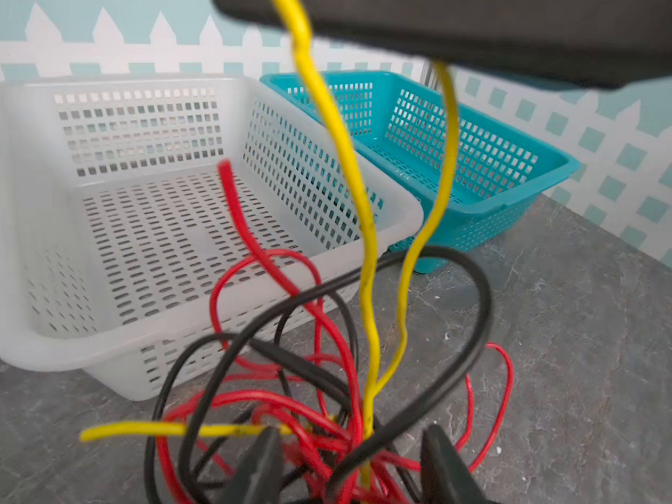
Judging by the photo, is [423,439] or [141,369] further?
[141,369]

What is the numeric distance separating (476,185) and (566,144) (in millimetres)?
211

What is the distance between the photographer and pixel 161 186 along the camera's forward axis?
1.406 feet

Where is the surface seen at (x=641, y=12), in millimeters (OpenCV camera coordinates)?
(41, -30, 46)

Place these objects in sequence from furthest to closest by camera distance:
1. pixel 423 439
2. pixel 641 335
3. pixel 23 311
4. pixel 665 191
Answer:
pixel 665 191 > pixel 641 335 > pixel 23 311 > pixel 423 439

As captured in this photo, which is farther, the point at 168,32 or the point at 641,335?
the point at 168,32

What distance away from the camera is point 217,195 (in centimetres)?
43.1

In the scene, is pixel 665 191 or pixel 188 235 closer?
pixel 188 235

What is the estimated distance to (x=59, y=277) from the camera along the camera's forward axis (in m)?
0.24

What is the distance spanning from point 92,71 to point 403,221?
0.42m

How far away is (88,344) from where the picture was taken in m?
0.15

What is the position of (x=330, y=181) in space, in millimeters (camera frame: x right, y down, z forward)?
(-4, -65, 351)

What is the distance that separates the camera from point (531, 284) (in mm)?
403

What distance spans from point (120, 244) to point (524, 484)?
38.5 cm

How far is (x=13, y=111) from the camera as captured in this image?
0.34 metres

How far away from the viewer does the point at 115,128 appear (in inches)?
15.76

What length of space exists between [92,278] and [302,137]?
0.23 meters

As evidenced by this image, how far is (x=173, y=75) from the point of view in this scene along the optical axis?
422mm

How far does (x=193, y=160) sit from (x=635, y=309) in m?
0.55

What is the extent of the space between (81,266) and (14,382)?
96mm

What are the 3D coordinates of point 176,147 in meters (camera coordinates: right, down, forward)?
(-0.193, -0.120, 0.440)

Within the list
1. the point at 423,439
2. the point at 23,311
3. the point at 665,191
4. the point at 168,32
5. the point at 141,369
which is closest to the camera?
the point at 423,439

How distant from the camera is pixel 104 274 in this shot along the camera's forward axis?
0.32 m
